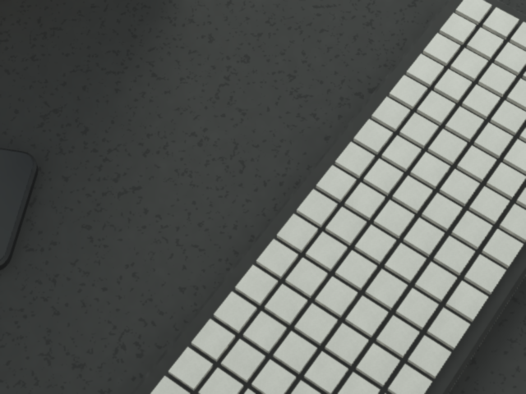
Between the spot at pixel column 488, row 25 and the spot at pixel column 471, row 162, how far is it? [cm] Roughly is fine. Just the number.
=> 10
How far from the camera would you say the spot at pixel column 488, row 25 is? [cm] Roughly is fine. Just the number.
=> 65
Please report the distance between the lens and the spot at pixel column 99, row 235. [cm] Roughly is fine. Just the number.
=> 60
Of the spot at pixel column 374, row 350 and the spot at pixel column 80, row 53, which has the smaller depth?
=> spot at pixel column 374, row 350
